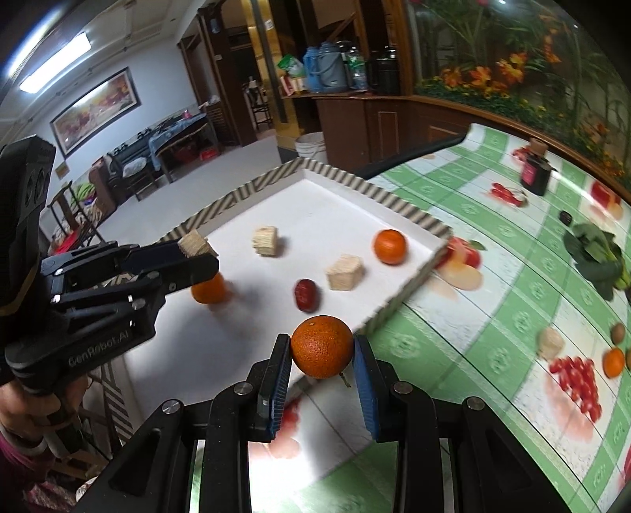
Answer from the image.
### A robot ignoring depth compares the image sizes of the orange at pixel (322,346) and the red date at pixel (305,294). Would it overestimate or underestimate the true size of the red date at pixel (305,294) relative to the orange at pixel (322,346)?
Underestimate.

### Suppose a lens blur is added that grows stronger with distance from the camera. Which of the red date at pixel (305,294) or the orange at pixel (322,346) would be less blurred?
The orange.

